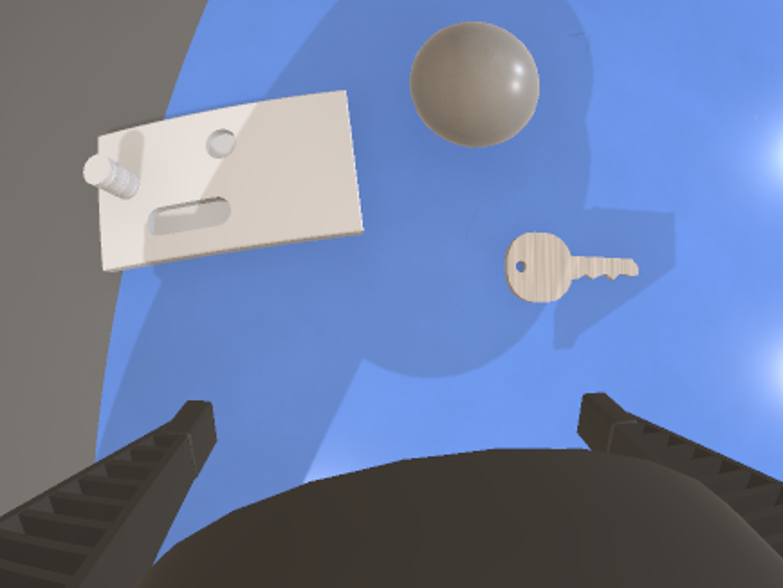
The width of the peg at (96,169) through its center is 1 cm.
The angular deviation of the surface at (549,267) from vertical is 90°.
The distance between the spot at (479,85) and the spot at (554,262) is 7 cm.
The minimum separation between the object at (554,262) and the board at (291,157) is 5 cm.
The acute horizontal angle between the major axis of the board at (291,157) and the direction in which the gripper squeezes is 6°.
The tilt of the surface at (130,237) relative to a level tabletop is 0°.
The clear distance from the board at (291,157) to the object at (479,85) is 2 cm.
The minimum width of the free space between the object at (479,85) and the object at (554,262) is 3 cm.
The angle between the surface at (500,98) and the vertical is 52°.
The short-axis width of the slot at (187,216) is 1 cm.
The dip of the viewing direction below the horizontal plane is 85°.
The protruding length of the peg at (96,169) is 2 cm.
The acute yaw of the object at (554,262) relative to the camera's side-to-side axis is 0°.
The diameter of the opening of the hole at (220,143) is 1 cm.
